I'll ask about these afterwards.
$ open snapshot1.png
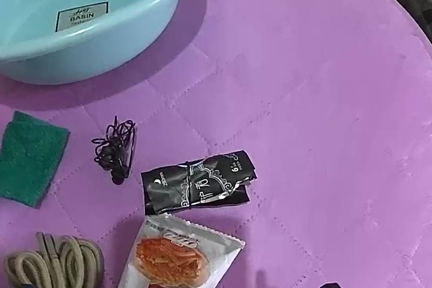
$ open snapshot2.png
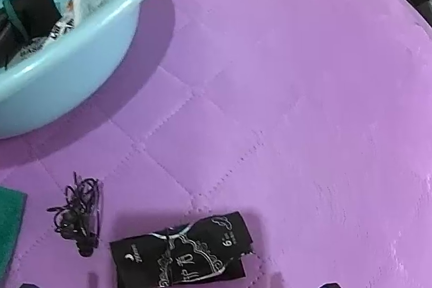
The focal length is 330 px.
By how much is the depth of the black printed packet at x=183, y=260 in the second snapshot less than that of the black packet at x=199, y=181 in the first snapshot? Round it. 0.05 m
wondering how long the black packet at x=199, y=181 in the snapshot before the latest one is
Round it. ~0.08 m
